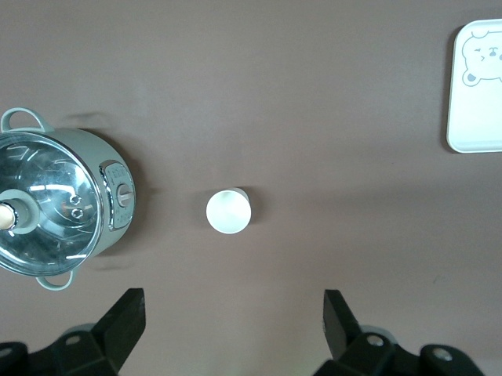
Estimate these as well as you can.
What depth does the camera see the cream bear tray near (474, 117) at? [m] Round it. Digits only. 0.54
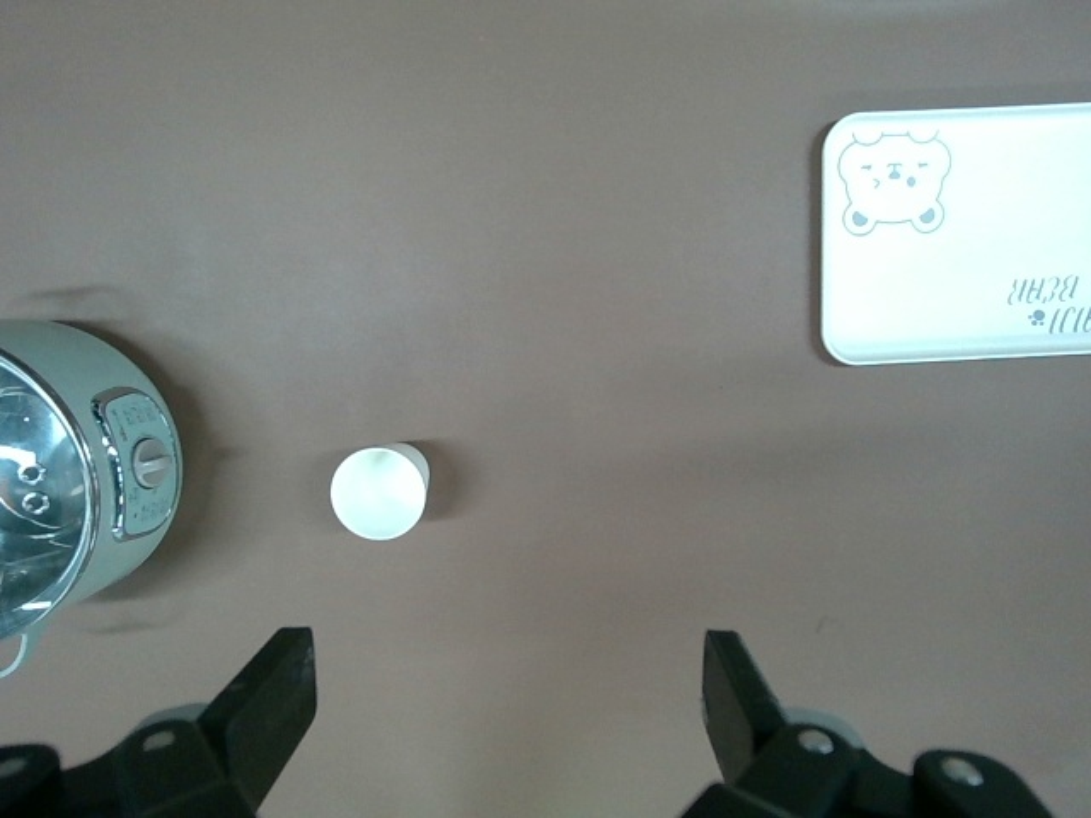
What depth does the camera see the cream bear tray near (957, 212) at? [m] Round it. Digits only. 0.60
